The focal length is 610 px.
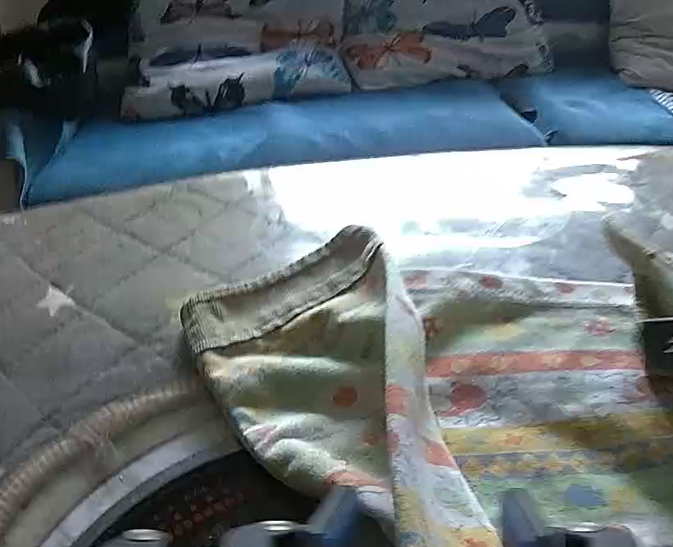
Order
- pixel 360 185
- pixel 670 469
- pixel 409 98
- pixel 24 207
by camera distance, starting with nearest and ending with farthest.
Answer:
pixel 670 469
pixel 360 185
pixel 24 207
pixel 409 98

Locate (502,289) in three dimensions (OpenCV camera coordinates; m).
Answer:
(0.075, 0.007, 0.270)

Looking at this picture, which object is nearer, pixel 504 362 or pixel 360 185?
pixel 504 362

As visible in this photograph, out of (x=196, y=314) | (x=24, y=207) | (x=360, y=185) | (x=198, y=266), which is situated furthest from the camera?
(x=24, y=207)

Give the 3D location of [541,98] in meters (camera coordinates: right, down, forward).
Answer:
(0.502, -0.458, 1.444)

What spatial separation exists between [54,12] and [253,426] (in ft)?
5.524

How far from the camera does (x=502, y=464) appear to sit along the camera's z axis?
8.00 inches

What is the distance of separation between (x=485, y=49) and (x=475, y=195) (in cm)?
138.9

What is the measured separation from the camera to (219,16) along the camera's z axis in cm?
154.5

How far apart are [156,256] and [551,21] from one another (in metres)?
1.717

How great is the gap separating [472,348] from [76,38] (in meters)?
1.284

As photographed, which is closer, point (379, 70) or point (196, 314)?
point (196, 314)

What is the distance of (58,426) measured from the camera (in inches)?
9.30

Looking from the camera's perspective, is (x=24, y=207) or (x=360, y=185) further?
(x=24, y=207)

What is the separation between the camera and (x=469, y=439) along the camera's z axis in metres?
0.215

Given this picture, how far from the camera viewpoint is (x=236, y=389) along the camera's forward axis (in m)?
0.234

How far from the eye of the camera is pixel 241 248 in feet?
1.093

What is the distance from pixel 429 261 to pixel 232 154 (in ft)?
3.169

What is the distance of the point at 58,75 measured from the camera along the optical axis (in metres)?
1.177

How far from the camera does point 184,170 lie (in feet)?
3.864

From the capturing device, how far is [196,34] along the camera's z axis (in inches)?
61.14

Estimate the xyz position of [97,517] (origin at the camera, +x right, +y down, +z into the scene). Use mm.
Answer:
(-91, 85, 200)

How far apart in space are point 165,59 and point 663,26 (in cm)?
146.3
